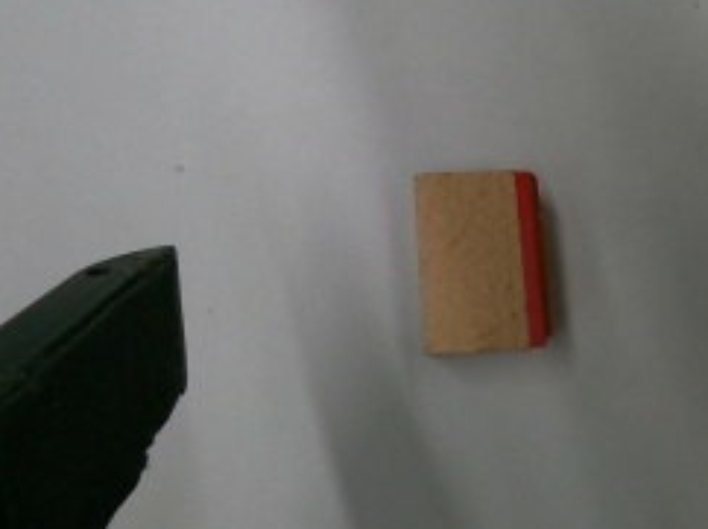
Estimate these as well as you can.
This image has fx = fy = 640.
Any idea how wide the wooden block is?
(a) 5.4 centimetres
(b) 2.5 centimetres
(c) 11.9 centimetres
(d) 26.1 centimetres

(b)

